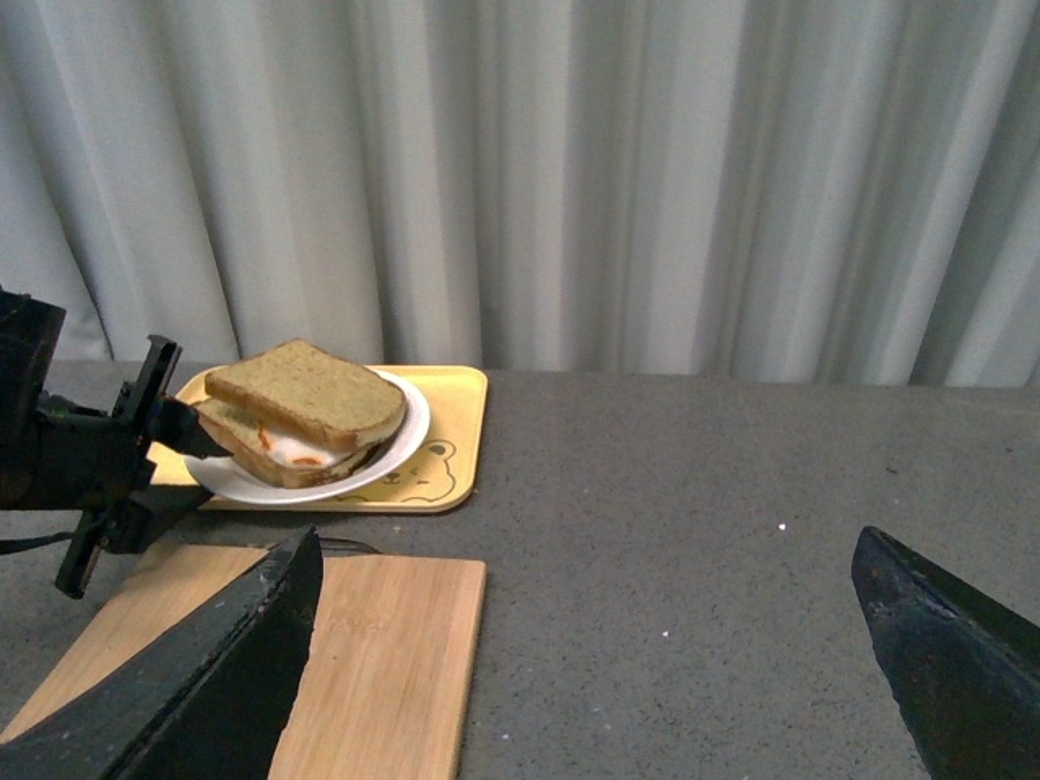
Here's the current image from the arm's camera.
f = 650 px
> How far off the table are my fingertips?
Roughly 10.5 inches
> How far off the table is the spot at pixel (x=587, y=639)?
Roughly 0.0 inches
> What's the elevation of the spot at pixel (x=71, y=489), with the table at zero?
Roughly 4.4 inches
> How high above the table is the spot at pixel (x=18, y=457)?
Roughly 6.0 inches
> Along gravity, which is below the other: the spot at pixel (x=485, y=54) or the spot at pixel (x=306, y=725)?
The spot at pixel (x=306, y=725)
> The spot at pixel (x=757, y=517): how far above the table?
Roughly 0.0 inches
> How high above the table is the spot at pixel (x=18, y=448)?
Roughly 6.2 inches
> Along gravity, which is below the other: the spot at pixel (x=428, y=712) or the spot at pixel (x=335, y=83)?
The spot at pixel (x=428, y=712)
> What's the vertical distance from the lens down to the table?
Roughly 13.3 inches
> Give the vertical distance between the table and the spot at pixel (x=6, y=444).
Roughly 6.4 inches
